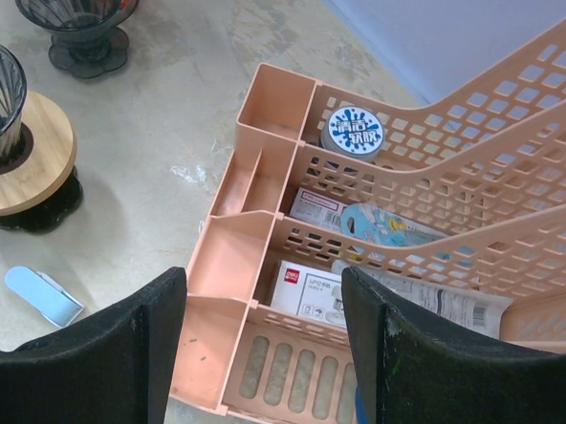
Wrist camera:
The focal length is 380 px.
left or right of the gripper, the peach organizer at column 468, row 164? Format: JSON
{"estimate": "right"}
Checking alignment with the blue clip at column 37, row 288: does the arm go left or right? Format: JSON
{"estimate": "left"}
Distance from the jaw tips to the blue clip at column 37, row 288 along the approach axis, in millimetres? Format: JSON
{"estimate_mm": 83}
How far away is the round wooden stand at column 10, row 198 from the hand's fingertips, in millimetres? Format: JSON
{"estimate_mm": 253}
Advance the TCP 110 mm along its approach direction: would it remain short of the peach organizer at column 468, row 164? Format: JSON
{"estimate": true}
